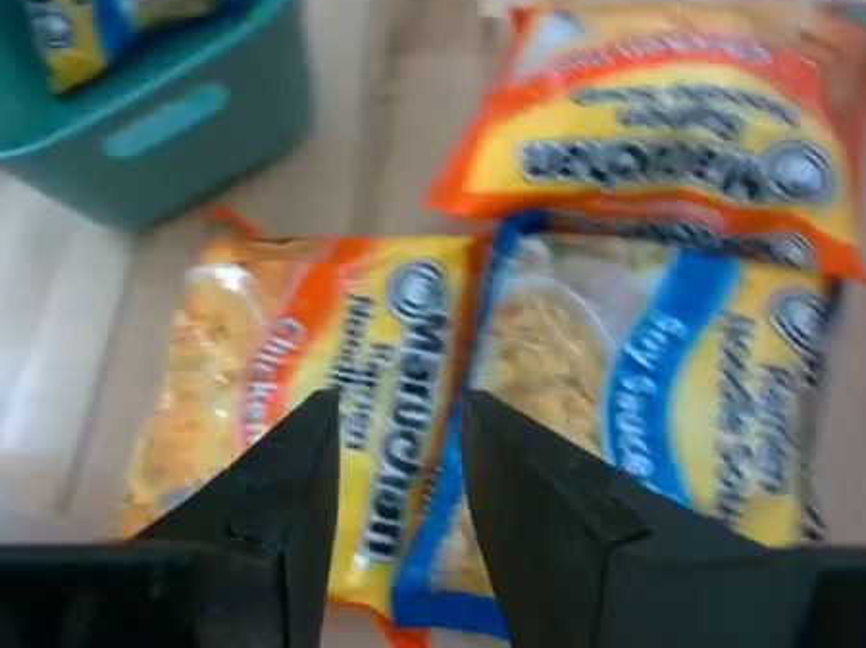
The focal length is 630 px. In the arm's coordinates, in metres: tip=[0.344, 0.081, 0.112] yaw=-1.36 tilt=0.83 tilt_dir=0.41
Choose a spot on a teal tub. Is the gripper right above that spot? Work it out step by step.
Teal tub: at (127, 147)
Spot straight below the gripper: (442, 497)
Offset right in the picture ≈ -0.102 m
Offset up in the picture ≈ 0.121 m
Picture right, in the arm's axes = (cos(yaw), sin(yaw)) = (cos(-1.36), sin(-1.36)) = (0.209, -0.978)
Picture up, in the arm's axes = (-sin(yaw), cos(yaw)) = (0.978, 0.209)
Move = offset right * picture right + offset up * picture up = -0.102 * (0.209, -0.978) + 0.121 * (0.978, 0.209) = (0.097, 0.125) m
Target = tip + move = (0.344, 0.081) + (0.097, 0.125) = (0.441, 0.206) m
Length of the move = sqrt(0.097^2 + 0.125^2) = 0.158 m
Lined up (within 0.02 m)? 0.158 >= 0.02, so no
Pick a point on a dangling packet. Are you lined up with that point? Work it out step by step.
Dangling packet: at (674, 118)
Spot straight below the gripper: (442, 497)
Offset right in the picture ≈ 0.084 m
Offset up in the picture ≈ 0.111 m
Picture right, in the arm's axes = (cos(yaw), sin(yaw)) = (cos(-1.36), sin(-1.36)) = (0.209, -0.978)
Picture up, in the arm's axes = (-sin(yaw), cos(yaw)) = (0.978, 0.209)
Move = offset right * picture right + offset up * picture up = 0.084 * (0.209, -0.978) + 0.111 * (0.978, 0.209) = (0.126, -0.059) m
Target = tip + move = (0.344, 0.081) + (0.126, -0.059) = (0.470, 0.022) m
Length of the move = sqrt(0.126^2 + (-0.059)^2) = 0.139 m
Lined up (within 0.02 m)? 0.139 >= 0.02, so no
